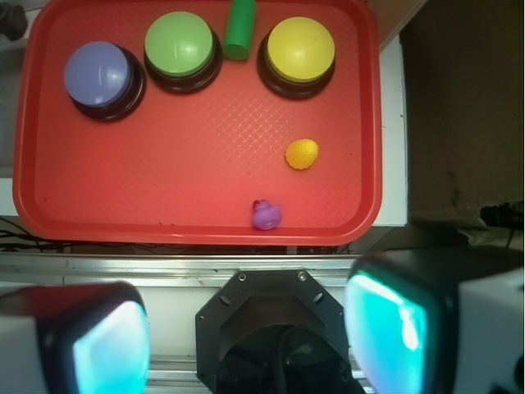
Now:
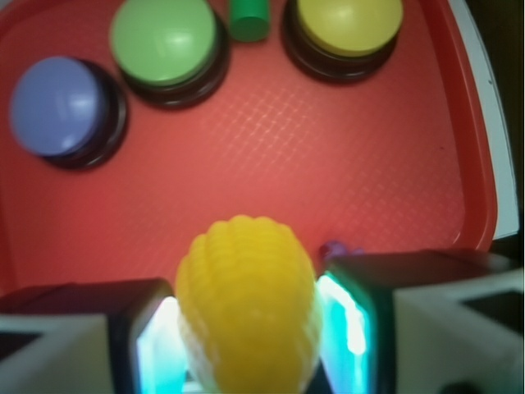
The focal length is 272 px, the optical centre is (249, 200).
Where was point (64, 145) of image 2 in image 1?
[96, 101]
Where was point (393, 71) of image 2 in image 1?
[326, 97]
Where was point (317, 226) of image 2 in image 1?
[256, 189]
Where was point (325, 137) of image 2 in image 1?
[272, 131]
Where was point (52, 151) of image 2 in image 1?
[87, 102]
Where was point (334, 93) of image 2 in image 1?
[284, 104]
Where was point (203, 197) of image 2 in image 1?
[183, 155]
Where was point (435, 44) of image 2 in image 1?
[361, 84]
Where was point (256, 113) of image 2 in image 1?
[229, 107]
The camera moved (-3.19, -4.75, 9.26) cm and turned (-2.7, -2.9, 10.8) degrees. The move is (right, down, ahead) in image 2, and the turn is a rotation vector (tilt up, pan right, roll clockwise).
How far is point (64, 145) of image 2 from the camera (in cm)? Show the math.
Match in image 1: (96, 101)
Lens distortion: too large to triangulate
Depth ≈ 17.7 cm
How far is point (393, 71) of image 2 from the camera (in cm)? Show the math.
Match in image 1: (326, 97)
Lens distortion: too large to triangulate
Depth ≈ 19.8 cm
